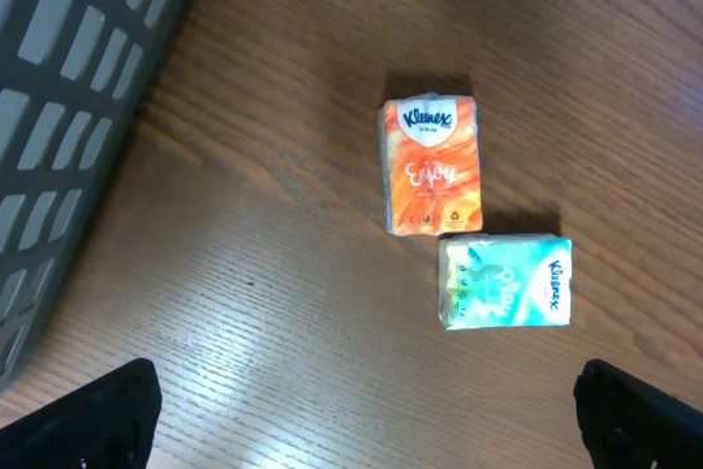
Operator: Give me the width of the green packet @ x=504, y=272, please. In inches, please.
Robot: ~2.0 inches
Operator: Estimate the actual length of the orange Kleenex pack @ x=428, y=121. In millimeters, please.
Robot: ~76 millimeters
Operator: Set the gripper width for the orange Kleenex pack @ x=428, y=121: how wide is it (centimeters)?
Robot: ~5.3 centimeters
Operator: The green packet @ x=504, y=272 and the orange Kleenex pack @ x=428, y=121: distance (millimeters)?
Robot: ~93 millimeters
